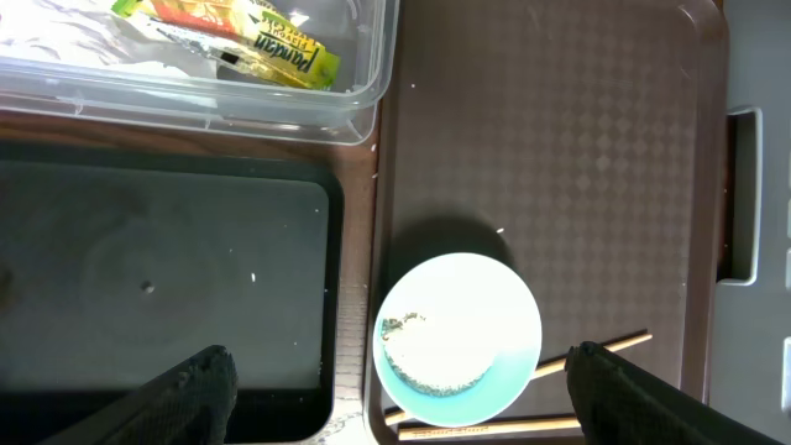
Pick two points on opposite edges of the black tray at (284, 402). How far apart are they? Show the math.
Real size ~ 22.0 cm
Opposite edges: (10, 292), (336, 292)
Apparent size = 336 - 10 = 326 px
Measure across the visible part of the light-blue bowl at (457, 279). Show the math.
Real size ~ 11.9 cm
Opposite edges: (373, 340), (540, 340)
Apparent size = 540 - 373 = 167 px
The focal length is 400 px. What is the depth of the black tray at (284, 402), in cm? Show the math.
Distance from the camera = focal length * real size / apparent size = 400 * 22.0 / 326 = 27.0 cm
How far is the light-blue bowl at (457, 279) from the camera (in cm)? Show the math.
Distance from the camera = focal length * real size / apparent size = 400 * 11.9 / 167 = 28.5 cm
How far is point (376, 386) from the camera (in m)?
0.31
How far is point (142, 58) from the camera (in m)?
0.25
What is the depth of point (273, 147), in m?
0.30
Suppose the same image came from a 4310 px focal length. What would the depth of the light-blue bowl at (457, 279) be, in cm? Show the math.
Distance from the camera = focal length * real size / apparent size = 4310 * 11.9 / 167 = 307.1 cm
